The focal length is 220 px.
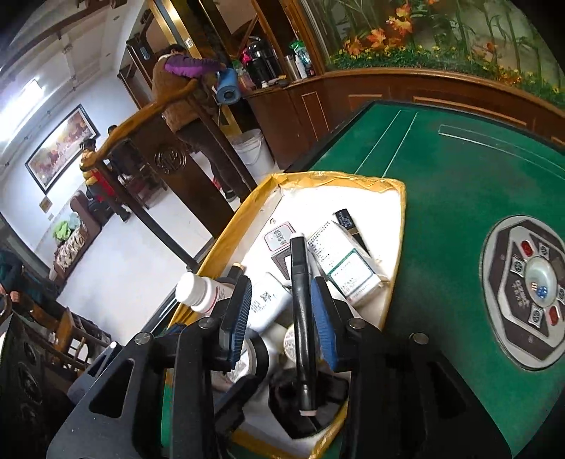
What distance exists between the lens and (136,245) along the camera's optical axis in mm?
2095

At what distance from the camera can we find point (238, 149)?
5.969ft

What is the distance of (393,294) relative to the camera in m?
0.176

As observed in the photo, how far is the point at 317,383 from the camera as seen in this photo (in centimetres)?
12.1

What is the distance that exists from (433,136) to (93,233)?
15.029 ft

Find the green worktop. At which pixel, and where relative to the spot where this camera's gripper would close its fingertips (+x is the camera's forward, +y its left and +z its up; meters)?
[442, 184], offset (0.100, -0.219, 0.100)

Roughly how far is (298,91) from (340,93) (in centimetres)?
25.9

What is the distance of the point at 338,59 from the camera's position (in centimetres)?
95.6

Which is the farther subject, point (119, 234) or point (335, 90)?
point (119, 234)

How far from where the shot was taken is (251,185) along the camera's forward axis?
0.792 metres

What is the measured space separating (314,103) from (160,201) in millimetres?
2326

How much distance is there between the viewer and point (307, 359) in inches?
4.91

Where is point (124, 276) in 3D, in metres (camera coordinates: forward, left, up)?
(1.797, 1.590, -0.474)

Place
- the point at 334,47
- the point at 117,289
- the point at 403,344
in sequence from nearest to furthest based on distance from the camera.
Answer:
the point at 403,344, the point at 334,47, the point at 117,289

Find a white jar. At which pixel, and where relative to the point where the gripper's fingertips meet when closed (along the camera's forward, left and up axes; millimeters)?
(268,299), offset (37, 9, -18)

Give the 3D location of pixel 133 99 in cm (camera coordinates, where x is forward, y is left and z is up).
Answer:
(307.5, 297.1, 268.7)

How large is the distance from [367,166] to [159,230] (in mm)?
571

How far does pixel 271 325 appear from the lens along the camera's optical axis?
16.4 centimetres

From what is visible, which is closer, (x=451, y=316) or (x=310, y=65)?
(x=451, y=316)

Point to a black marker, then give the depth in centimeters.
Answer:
[303, 317], 13.8 centimeters

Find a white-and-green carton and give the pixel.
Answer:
(348, 271)
